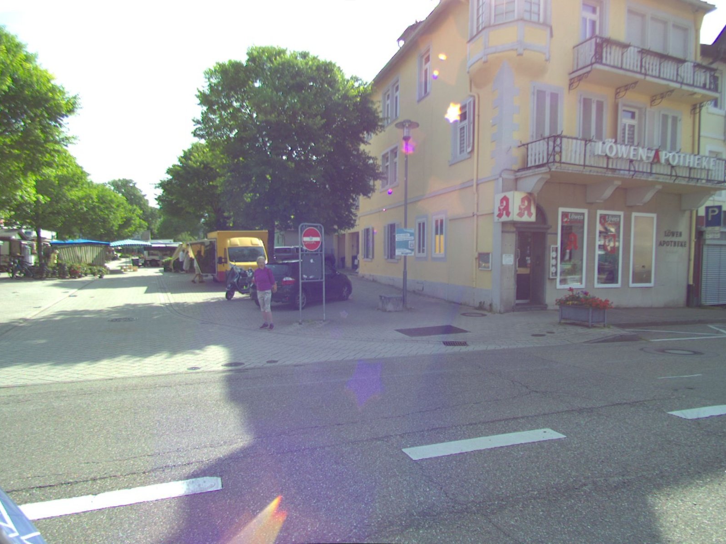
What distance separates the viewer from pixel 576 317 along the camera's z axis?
1126 cm

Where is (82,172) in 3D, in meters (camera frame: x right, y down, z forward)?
(-19.67, -6.75, 31.29)

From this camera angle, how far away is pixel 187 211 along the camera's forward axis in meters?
33.8

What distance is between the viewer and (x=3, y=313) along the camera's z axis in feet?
47.9

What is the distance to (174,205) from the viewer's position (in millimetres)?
32573

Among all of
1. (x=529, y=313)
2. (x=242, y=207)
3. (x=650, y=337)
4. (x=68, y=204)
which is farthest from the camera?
(x=68, y=204)

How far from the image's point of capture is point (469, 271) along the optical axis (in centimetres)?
1507

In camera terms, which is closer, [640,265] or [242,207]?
[640,265]

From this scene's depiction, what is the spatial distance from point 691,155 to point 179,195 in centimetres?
2801

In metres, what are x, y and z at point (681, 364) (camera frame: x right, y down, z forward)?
(5.30, 1.49, 7.68)

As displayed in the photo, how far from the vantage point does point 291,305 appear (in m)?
13.7

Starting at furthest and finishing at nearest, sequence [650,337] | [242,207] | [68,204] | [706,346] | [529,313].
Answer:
[68,204] > [242,207] > [529,313] > [650,337] > [706,346]

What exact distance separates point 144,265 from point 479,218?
40.1m

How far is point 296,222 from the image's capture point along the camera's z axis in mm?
17047

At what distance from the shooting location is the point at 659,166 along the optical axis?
45.9 feet

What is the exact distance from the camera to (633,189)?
15182mm

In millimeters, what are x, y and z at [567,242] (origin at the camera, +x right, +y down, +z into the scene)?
(6499, -897, 14516)

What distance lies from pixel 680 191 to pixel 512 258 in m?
6.86

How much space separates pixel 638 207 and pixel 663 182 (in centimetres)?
166

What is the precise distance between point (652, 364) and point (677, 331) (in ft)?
19.3

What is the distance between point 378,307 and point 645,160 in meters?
9.25

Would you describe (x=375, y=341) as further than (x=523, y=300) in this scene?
No

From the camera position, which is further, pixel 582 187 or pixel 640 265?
pixel 640 265
